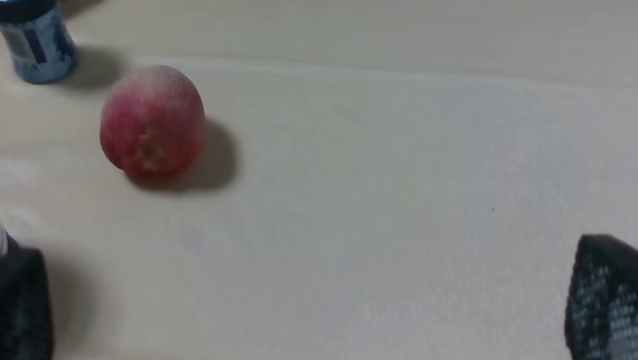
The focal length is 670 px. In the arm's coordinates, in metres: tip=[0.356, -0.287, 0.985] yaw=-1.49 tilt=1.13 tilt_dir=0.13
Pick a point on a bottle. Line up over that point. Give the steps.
Bottle: pixel (28, 16)
Where the gripper would land: below the picture
Gap right in the picture ≈ -0.197 m
Gap up in the picture ≈ 0.309 m
Picture right, in the arm's axes = (cos(yaw), sin(yaw)) = (cos(-1.49), sin(-1.49)) = (0.081, -0.997)
Picture up, in the arm's axes = (-sin(yaw), cos(yaw)) = (0.997, 0.081)
Move = gap right · picture right + gap up · picture up = -0.197 · (0.081, -0.997) + 0.309 · (0.997, 0.081) = (0.292, 0.221) m
Goal = tip + move = (0.356, -0.287) + (0.292, 0.221) = (0.648, -0.066) m
Length of the move = √(0.292² + 0.221²) = 0.366 m
Lined up before moving (within 0.02 m)? 0.366 ≥ 0.02, so no
